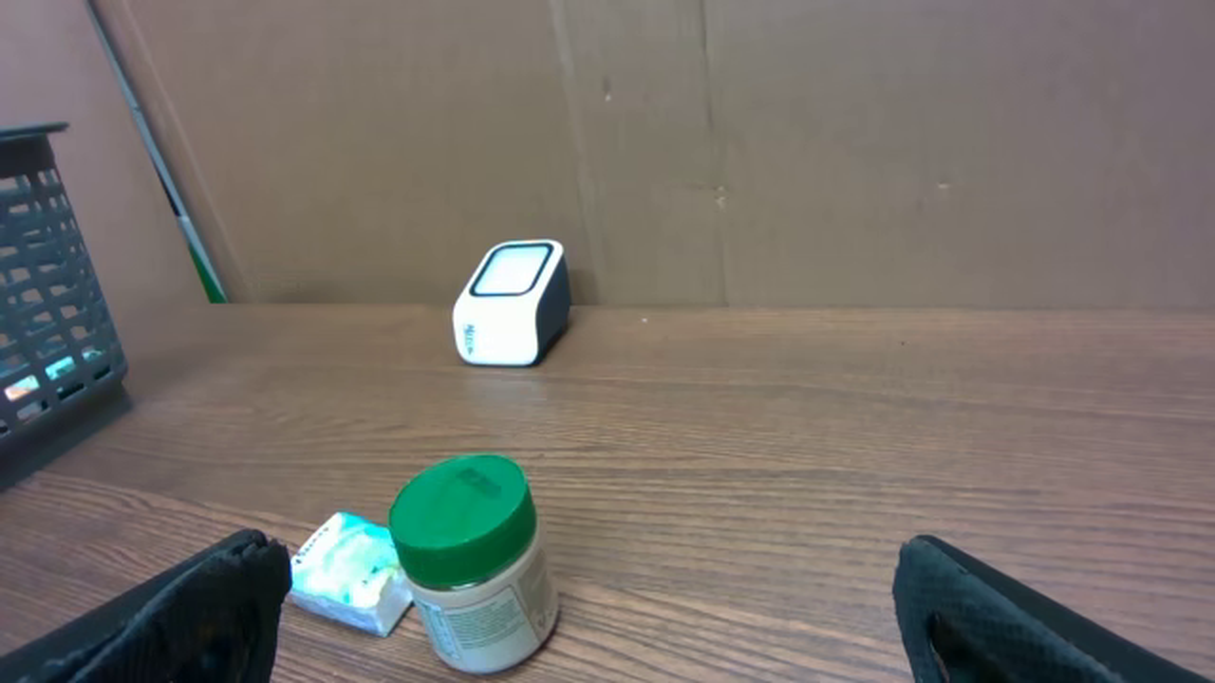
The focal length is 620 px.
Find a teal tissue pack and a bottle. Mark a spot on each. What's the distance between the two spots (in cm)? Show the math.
Teal tissue pack: at (348, 575), depth: about 32.6 cm
Bottle: at (466, 530), depth: about 26.4 cm
Gap across the image: about 8.8 cm
Depth gap = 32.6 - 26.4 = 6.2 cm
Distance = sqrt(gap across the image^2 + depth gap^2) = sqrt(8.8^2 + 6.2^2) = 10.8 cm
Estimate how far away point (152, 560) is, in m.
0.41
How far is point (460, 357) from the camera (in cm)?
63.2
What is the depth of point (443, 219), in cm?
74.6
